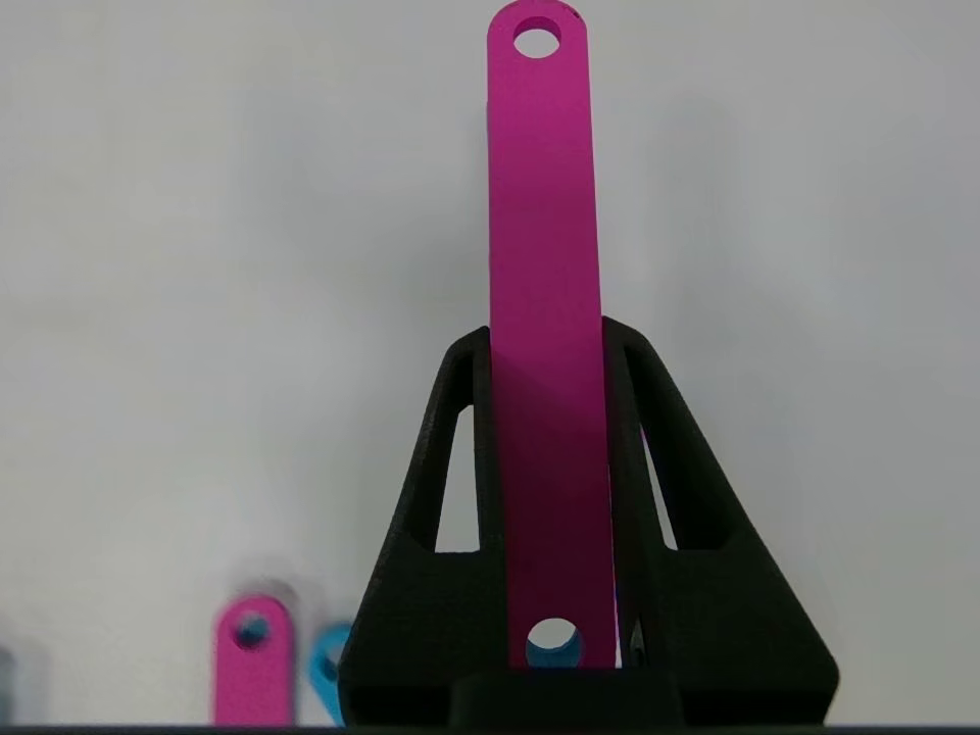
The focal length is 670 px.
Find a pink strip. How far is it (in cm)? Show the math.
Pixel: (549, 376)
Opposite edges: (491, 337), (601, 332)
Size in the image = sqrt((601 - 491)^2 + (337 - 332)^2) = 110 px
Real size ≈ 2.0 cm
Distance = focal length * real size / size in the image = 670 * 2.0 / 110 = 12.2 cm
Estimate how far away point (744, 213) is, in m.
0.229
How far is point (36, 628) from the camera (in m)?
0.182
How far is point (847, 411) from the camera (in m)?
0.217
